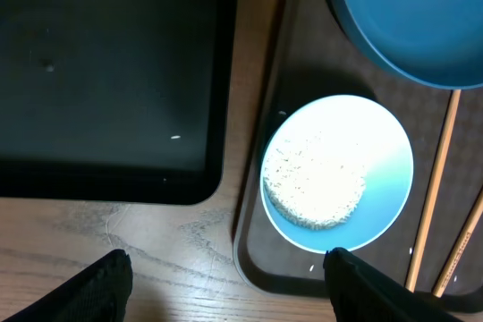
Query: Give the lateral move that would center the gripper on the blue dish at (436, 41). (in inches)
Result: Approximately 7.4 in to the right.
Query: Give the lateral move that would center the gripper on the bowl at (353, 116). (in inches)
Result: Approximately 3.9 in to the right.
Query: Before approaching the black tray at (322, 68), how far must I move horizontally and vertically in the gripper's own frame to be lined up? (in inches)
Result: Shift 3.3 in to the right and 1.4 in up.
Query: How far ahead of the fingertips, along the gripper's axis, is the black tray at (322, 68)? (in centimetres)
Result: 18.6 cm.
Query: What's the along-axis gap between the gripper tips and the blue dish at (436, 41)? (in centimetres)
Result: Approx. 20.5 cm.
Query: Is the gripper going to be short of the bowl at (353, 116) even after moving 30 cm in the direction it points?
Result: Nope
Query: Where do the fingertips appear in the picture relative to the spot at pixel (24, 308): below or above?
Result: The fingertips appear above the spot at pixel (24, 308) in the picture.
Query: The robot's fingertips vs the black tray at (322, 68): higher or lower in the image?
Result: In the image, the robot's fingertips appear lower than the black tray at (322, 68).
